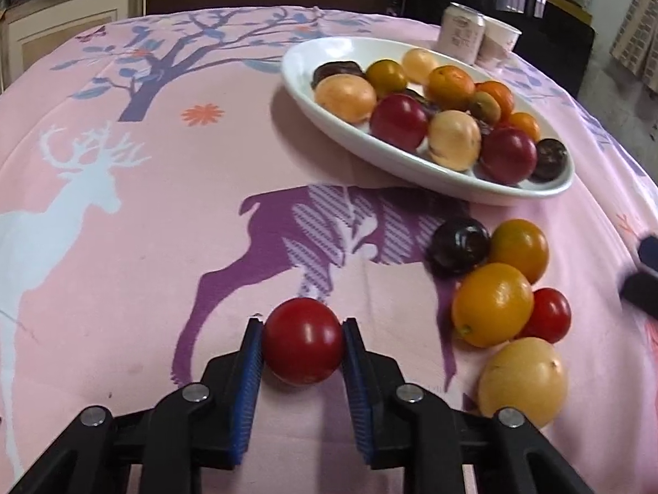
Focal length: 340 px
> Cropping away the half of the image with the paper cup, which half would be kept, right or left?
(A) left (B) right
(A)
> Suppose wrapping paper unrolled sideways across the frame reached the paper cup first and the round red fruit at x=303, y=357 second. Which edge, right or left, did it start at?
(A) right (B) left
(A)
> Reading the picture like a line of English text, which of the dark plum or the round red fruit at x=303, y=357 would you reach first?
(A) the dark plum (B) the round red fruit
(B)
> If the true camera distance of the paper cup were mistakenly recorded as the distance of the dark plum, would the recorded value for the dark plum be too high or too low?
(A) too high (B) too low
(A)
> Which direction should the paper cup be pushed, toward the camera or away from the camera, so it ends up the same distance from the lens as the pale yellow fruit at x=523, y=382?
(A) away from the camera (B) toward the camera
(B)
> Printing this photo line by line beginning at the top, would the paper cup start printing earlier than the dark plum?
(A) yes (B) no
(A)
